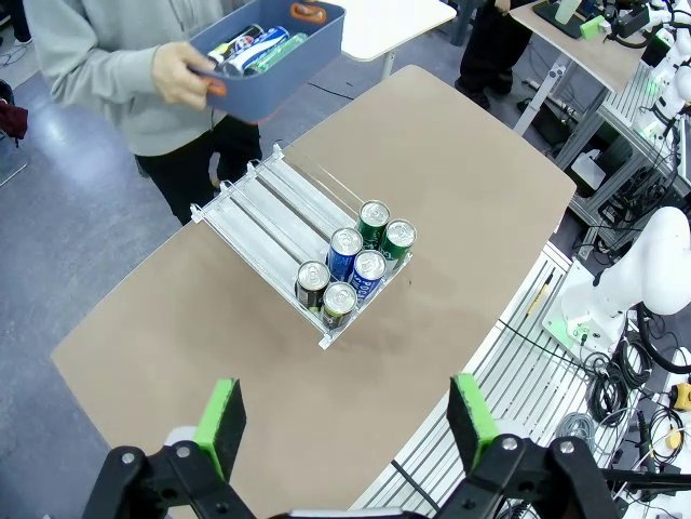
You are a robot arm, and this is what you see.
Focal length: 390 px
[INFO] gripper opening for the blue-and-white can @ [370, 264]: 4.5 cm
